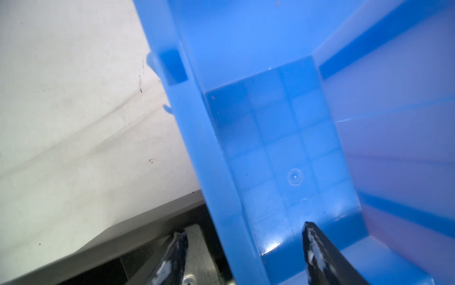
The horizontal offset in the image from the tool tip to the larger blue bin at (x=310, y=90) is 8 centimeters to the right.
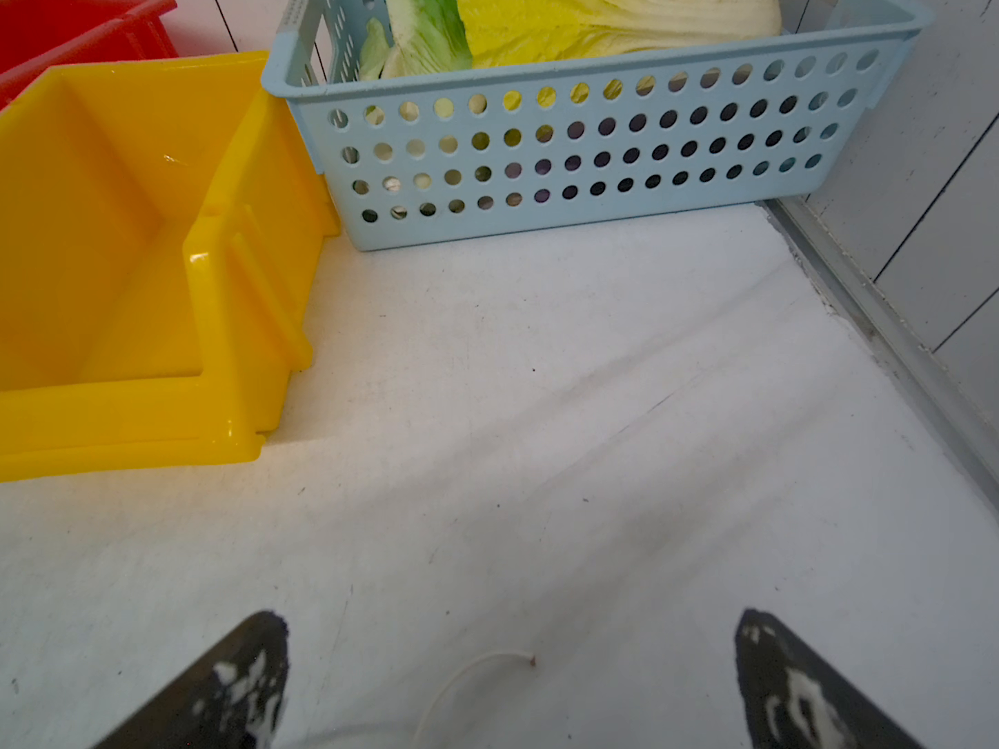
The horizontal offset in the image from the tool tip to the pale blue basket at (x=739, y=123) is 11 centimeters to the right.
